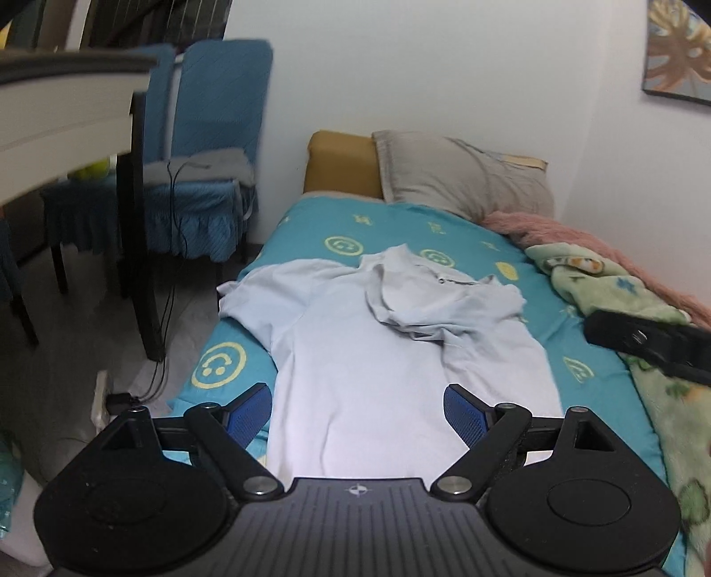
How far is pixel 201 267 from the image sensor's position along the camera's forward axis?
3.746ft

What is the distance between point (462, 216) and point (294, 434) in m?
0.890

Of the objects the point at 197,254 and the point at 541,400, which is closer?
the point at 541,400

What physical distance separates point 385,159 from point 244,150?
51.9 cm

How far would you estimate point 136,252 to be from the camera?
60.4cm

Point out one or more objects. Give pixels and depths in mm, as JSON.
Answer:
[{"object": "teal bed sheet", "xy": [311, 231], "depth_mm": 670}, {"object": "white polo shirt", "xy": [369, 354], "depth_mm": 365}, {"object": "grey pillow", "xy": [461, 177], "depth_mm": 949}, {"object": "floor", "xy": [164, 266], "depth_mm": 999}]

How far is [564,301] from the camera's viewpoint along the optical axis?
0.670 metres

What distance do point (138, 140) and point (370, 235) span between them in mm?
540

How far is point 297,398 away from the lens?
11.26 inches

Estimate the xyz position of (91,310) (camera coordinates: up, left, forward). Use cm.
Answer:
(-0.4, 91.2, 85.6)

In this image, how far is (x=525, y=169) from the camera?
39.92 inches

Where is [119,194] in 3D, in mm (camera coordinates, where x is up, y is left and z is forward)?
(234, 489, 515)

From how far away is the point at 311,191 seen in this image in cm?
104.7

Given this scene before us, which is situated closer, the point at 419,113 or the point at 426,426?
the point at 426,426

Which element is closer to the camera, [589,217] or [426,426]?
[426,426]

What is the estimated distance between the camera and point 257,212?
1235 millimetres

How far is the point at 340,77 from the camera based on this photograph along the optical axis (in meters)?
0.957

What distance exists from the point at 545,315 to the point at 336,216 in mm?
522
